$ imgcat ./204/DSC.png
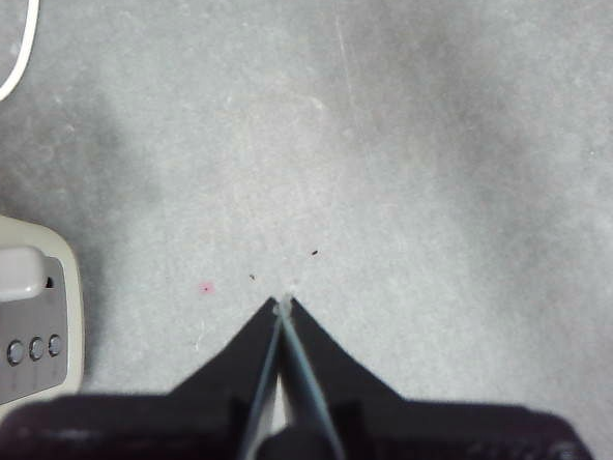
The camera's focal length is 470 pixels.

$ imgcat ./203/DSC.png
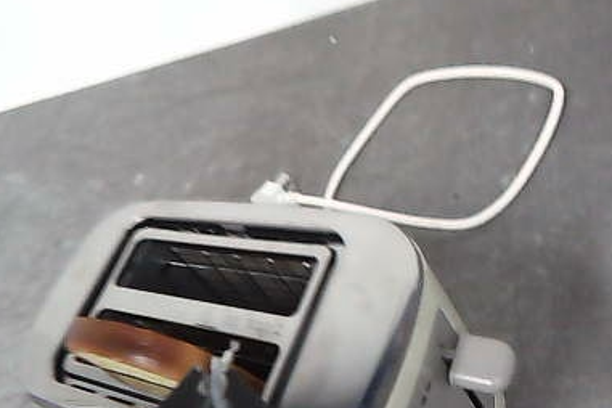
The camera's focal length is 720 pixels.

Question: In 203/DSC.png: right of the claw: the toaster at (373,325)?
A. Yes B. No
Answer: A. Yes

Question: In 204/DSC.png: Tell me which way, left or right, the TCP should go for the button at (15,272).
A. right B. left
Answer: B. left

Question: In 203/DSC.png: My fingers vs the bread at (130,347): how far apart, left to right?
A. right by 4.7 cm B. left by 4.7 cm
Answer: B. left by 4.7 cm

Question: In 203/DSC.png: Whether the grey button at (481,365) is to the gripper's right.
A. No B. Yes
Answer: B. Yes

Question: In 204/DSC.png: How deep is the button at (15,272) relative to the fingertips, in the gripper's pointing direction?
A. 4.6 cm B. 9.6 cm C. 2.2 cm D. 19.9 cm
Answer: B. 9.6 cm

